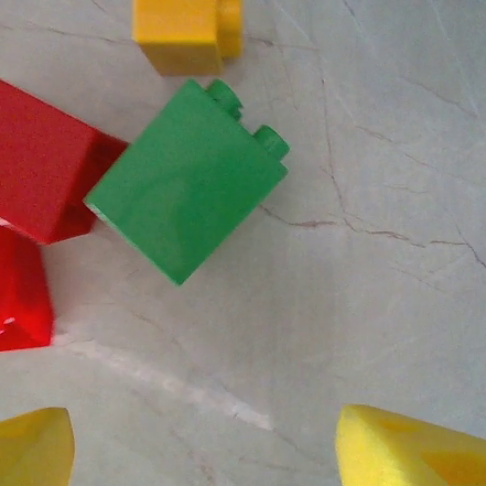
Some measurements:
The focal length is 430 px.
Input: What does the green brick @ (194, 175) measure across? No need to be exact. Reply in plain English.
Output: The breadth of the green brick @ (194, 175) is about 4 cm.
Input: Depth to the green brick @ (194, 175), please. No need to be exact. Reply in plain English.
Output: The camera is separated from the green brick @ (194, 175) by 10 cm.
